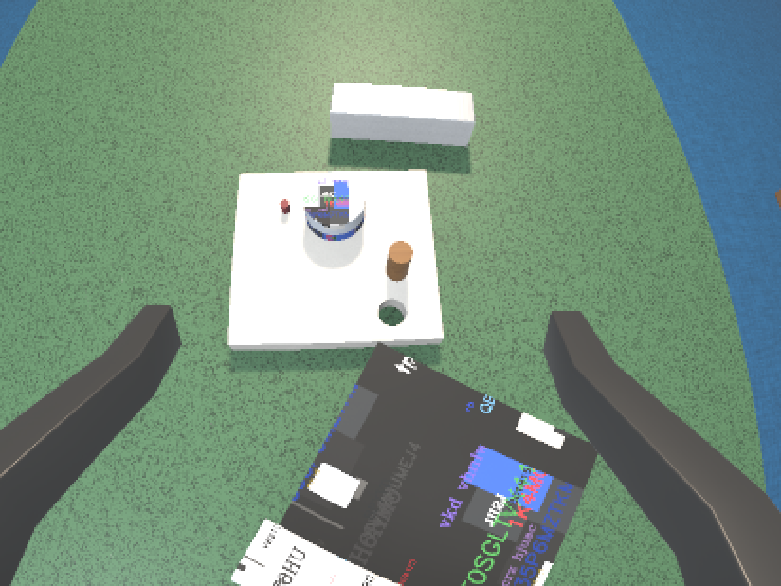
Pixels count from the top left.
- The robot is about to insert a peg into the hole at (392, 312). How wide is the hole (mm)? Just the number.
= 18
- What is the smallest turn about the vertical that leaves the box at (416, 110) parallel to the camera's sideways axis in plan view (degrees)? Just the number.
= 1
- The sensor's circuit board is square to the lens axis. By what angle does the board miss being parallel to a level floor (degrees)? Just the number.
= 20
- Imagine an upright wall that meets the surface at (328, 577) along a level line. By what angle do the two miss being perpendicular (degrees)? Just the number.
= 11
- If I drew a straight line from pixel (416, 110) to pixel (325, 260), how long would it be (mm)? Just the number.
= 131
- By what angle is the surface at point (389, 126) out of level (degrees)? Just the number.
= 89
